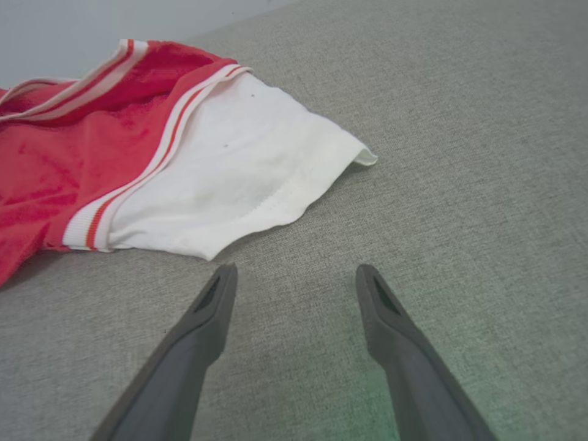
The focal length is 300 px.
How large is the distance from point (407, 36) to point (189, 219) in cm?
20.3

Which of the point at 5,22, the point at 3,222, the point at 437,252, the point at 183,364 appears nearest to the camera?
the point at 183,364

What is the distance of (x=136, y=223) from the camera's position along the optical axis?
137 mm

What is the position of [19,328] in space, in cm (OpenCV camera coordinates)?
(-13.0, 5.1, 13.8)

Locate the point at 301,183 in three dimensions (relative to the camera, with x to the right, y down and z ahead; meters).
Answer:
(0.003, -0.017, 0.138)

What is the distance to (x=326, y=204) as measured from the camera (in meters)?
0.142

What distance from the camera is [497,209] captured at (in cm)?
12.7

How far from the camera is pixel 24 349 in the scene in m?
0.132

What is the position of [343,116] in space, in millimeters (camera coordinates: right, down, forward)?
(28, -59, 174)

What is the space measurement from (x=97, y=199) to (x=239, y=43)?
189 mm

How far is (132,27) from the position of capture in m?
0.450

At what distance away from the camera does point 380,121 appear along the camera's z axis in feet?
0.546

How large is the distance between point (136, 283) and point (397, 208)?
0.123 m

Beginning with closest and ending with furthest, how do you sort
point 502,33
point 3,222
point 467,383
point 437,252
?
point 467,383 < point 437,252 < point 3,222 < point 502,33

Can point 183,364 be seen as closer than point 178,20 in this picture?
Yes

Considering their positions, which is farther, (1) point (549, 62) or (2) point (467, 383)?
(1) point (549, 62)

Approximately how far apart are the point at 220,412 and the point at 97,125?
18.3 centimetres

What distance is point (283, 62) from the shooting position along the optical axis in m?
0.222

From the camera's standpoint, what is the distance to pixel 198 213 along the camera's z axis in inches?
5.39

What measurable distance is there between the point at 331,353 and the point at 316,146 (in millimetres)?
89

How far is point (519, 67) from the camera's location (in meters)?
0.178

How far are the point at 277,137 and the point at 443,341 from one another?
11.1cm

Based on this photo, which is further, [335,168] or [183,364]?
[335,168]
